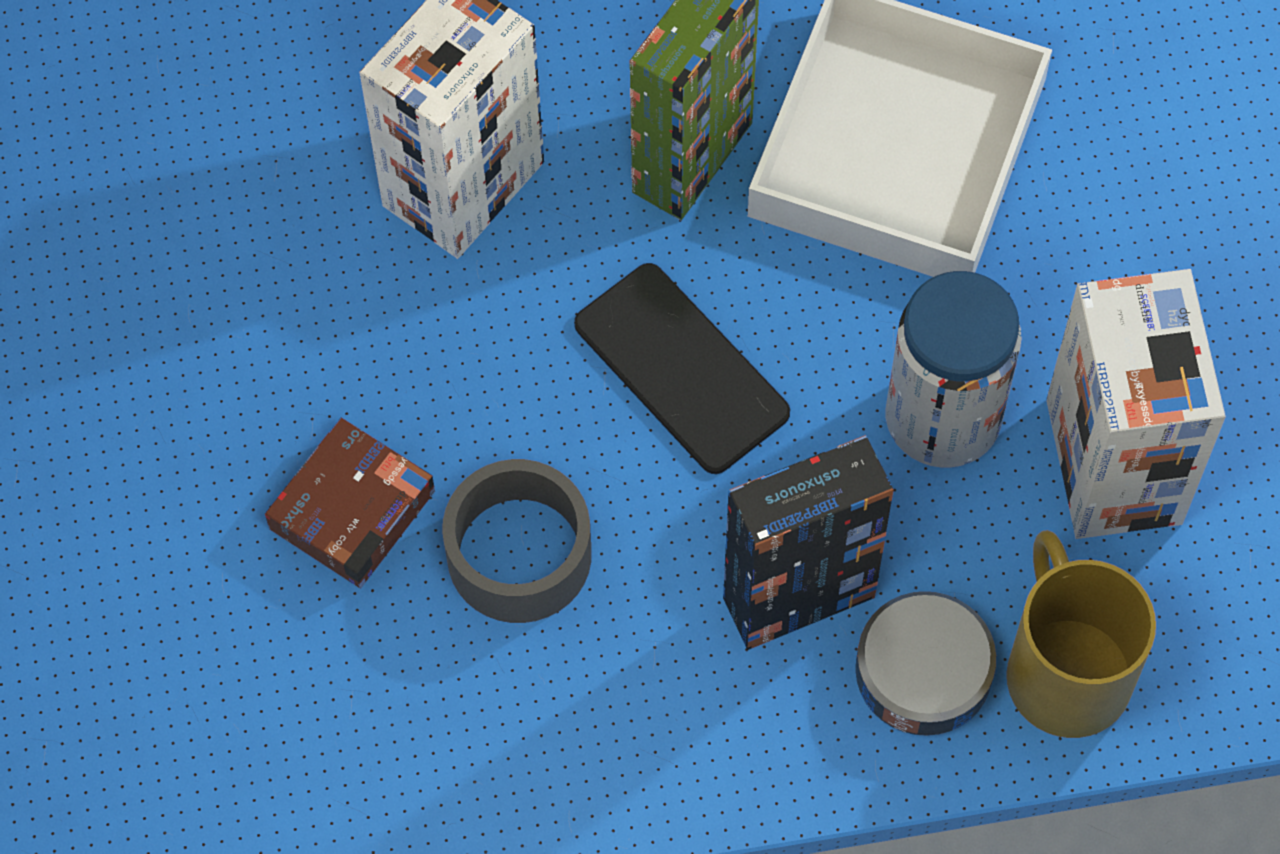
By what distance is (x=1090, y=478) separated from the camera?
1.946 metres

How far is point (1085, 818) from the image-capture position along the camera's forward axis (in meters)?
2.886

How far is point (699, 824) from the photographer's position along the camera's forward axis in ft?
6.396

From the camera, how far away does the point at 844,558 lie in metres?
1.915

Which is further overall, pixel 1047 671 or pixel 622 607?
pixel 622 607

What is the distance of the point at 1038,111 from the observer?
2.147 m

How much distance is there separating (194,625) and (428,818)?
0.196 metres

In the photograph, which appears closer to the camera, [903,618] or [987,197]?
[903,618]

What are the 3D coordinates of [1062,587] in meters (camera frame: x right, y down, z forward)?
(0.257, 0.098, 1.939)

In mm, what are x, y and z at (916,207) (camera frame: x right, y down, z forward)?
(183, -146, 2115)

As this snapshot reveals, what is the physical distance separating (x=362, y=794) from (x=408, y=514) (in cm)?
18.1

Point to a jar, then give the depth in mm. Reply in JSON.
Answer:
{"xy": [952, 368], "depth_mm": 1912}

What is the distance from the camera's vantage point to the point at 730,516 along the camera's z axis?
1.871m

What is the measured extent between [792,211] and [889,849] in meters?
0.953

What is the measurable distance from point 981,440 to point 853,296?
145mm

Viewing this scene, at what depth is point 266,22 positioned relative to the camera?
2179mm

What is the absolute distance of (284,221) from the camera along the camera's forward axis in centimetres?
211.7
